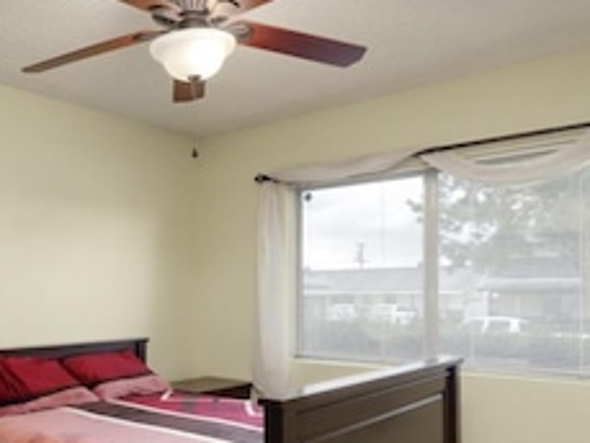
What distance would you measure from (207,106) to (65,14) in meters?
1.53

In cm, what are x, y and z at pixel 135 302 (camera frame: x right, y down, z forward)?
(-111, 56, 431)

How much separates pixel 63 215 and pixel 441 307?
2280 millimetres

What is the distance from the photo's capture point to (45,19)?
2759 millimetres

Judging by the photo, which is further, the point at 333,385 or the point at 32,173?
the point at 32,173

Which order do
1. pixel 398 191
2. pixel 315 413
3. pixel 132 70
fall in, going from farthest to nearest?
pixel 398 191
pixel 132 70
pixel 315 413

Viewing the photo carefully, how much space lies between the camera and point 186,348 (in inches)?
187

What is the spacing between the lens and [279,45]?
2352 mm

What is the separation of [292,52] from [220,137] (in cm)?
251

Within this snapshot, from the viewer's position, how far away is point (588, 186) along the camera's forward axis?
3640mm

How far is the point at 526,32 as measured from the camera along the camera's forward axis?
133 inches

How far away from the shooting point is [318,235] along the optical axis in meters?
4.49

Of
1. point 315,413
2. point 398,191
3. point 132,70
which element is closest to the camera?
point 315,413

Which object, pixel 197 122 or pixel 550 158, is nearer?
pixel 550 158

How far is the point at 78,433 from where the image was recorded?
8.52ft

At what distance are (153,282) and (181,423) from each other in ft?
5.81

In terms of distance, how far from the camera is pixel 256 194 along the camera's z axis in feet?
15.2

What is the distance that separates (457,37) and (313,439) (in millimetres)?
2124

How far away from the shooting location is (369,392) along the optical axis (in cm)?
239

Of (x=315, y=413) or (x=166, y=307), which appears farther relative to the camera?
(x=166, y=307)

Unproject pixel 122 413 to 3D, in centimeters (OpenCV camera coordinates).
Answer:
(-86, 95, 306)

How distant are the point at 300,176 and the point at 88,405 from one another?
6.55 feet

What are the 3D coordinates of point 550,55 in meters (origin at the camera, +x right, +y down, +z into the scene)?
(1.18, -0.79, 3.71)
